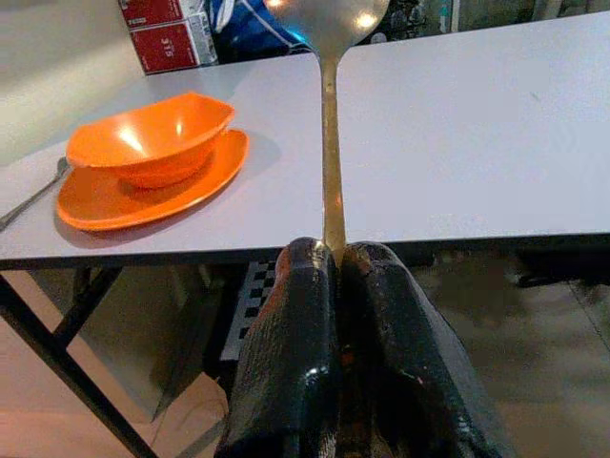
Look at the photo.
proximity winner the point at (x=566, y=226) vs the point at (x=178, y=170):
The point at (x=566, y=226)
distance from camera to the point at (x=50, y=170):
20.7 inches
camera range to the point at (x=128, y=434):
29.0 inches
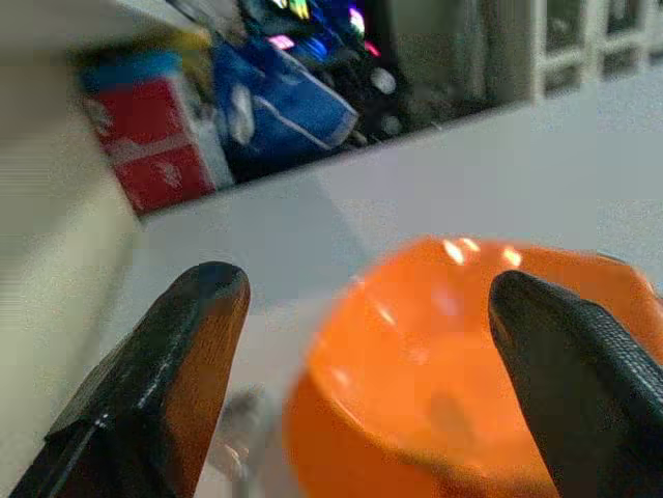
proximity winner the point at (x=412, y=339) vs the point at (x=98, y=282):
The point at (x=412, y=339)
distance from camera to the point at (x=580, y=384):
2.7 inches
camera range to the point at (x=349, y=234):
19.6 inches
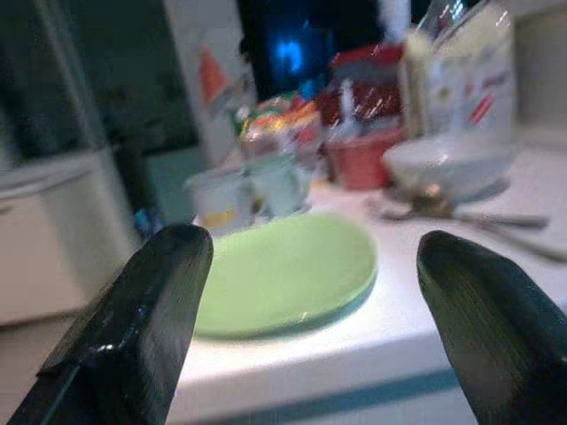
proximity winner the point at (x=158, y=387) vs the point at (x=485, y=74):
The point at (x=158, y=387)
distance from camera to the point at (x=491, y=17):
21.1 inches
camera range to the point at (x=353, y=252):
13.7 inches
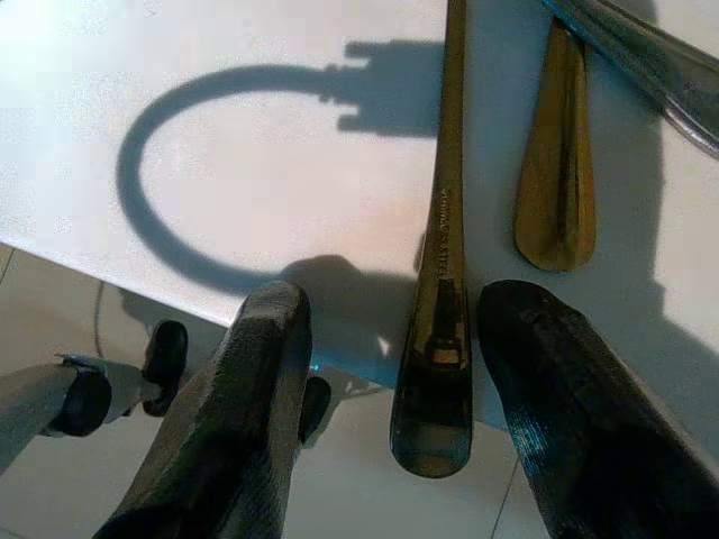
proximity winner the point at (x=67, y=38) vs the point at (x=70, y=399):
The point at (x=67, y=38)
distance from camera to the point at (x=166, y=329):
31.4 inches
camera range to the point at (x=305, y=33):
4.8 inches
